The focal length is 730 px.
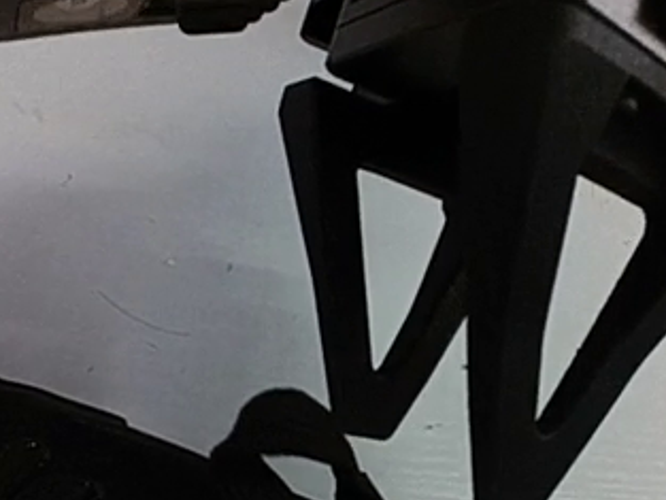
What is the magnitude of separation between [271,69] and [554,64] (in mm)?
282

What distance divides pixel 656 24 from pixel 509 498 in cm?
7.9

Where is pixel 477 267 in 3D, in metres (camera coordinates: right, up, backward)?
(0.022, -0.002, -0.107)

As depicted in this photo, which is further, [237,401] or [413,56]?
[237,401]

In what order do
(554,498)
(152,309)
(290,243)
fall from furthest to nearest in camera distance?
(290,243) > (152,309) > (554,498)

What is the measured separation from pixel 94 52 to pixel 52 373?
0.190 m

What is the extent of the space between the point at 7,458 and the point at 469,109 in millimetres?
120

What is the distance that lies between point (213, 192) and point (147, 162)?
0.105 feet

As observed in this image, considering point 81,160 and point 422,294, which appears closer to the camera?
point 422,294

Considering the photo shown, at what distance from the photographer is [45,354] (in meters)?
0.217

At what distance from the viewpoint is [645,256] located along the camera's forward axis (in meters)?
0.123

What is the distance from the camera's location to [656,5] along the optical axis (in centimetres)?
9.6

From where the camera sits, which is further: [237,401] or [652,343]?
[237,401]

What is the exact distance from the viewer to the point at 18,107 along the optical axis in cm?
30.0

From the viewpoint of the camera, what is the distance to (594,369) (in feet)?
0.386

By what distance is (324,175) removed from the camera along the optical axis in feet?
0.501

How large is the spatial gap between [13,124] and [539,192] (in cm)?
26.0

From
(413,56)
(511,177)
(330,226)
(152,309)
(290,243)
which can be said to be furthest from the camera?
(290,243)

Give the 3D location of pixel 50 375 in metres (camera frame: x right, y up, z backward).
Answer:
(-0.089, -0.037, -0.212)

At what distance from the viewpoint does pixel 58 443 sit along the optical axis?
15.8 centimetres

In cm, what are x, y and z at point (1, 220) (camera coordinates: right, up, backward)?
(-12.4, 1.3, -25.2)

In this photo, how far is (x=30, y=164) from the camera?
276 millimetres

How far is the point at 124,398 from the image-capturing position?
0.213 metres
